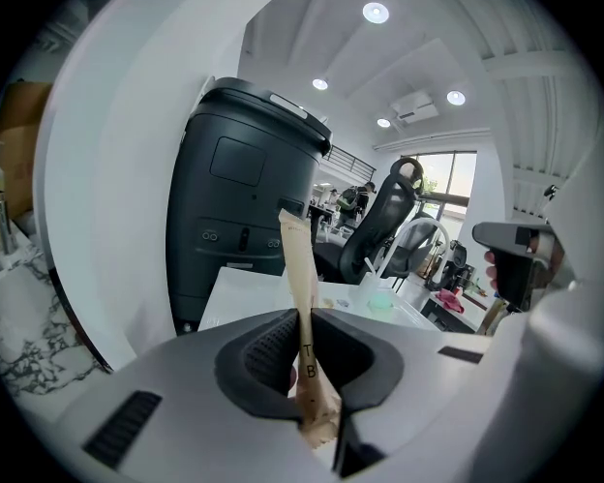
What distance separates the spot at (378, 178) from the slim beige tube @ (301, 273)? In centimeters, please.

747.8 cm

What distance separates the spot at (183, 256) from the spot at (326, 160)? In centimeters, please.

651.3 cm

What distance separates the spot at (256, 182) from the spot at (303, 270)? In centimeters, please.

42.6 cm

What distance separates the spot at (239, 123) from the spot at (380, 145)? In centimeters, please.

726.9 cm

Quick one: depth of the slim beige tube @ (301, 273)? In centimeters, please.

11.3 cm

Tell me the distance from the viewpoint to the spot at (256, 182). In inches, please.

17.6 in

